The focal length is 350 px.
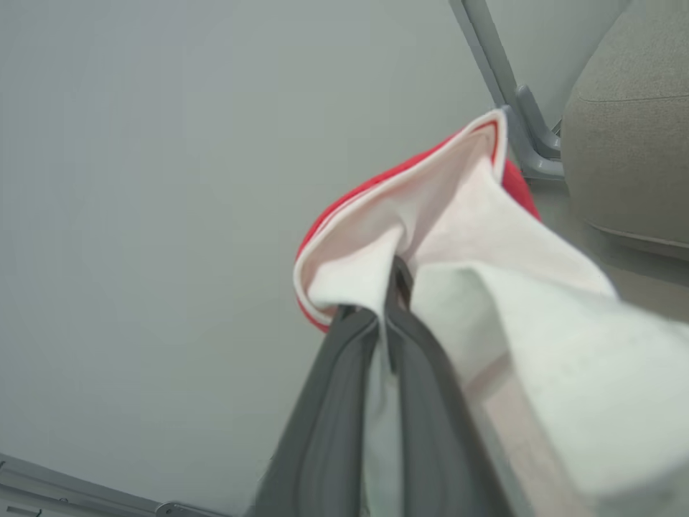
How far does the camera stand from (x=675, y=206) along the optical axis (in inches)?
15.41

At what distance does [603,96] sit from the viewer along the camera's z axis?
405 millimetres

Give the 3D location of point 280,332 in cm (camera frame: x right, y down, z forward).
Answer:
(-10.8, 12.6, 60.8)

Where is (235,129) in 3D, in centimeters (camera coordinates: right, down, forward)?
(-15.1, -18.0, 48.9)

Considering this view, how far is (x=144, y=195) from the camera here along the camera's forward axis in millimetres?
459

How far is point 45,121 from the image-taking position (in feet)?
1.277

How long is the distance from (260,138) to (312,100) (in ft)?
0.332

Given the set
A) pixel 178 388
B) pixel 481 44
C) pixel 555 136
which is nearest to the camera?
pixel 178 388

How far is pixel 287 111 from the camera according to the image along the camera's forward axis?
1.689 feet

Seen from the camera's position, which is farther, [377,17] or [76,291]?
[377,17]

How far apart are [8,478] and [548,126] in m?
1.128

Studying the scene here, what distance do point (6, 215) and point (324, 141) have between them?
404 mm

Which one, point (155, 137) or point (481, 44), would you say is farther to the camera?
point (481, 44)

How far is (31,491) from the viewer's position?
0.446 meters

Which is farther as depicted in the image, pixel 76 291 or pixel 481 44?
pixel 481 44

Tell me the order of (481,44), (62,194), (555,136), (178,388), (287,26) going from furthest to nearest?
(555,136), (481,44), (178,388), (287,26), (62,194)

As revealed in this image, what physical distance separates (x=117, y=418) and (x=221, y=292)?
0.230m

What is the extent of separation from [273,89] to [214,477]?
64.9 centimetres

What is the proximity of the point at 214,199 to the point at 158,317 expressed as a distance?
0.185 m

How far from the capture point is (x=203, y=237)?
0.509 metres

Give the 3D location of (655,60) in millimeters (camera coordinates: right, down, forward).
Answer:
(362, -231, 358)

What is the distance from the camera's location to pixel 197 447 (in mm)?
593

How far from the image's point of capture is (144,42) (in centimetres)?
41.0
